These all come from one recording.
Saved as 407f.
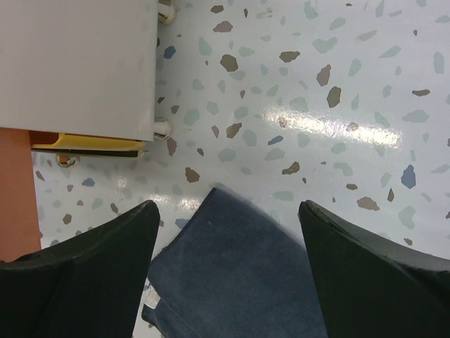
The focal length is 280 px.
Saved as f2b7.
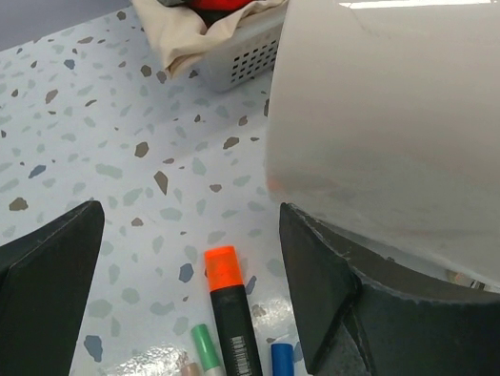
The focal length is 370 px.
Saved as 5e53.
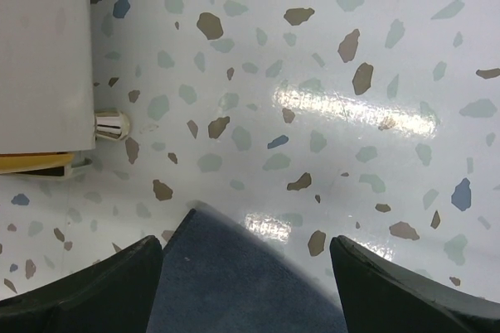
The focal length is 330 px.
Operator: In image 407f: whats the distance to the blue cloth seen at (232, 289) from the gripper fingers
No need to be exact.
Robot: It's 18 cm.
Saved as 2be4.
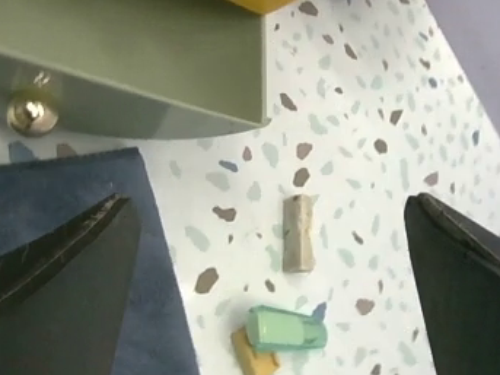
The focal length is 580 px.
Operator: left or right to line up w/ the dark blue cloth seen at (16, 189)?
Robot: Looks like left.
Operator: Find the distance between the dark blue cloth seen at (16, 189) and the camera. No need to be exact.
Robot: Estimated at 29 cm.
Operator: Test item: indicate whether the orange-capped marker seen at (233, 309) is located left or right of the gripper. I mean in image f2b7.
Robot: The answer is right.
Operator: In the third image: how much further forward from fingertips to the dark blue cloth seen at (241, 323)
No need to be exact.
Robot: Looks like 1 cm.
